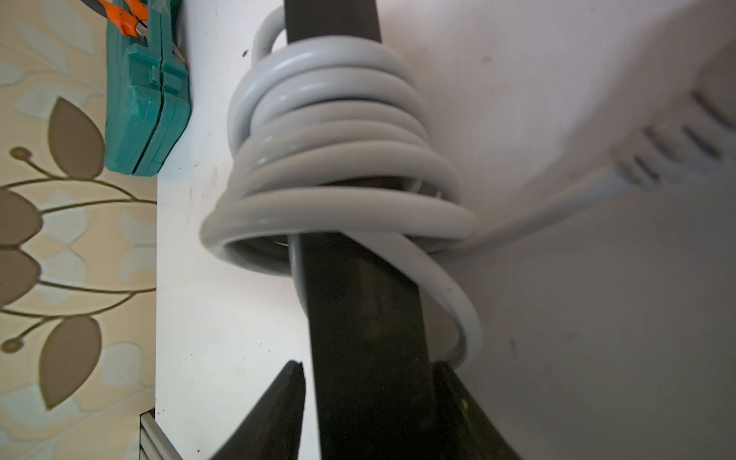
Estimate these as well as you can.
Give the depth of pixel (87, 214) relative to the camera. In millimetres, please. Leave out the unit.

378

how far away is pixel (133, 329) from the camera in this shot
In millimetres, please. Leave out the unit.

409

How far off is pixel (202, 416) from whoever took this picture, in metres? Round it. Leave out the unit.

0.27

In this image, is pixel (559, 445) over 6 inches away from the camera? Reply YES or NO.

NO

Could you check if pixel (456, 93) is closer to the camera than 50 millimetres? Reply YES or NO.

NO

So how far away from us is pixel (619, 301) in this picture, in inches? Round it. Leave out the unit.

3

